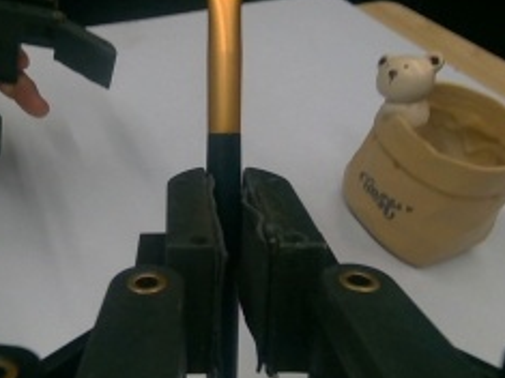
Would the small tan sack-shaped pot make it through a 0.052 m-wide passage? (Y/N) N
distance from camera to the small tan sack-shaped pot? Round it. That's 0.23 m.
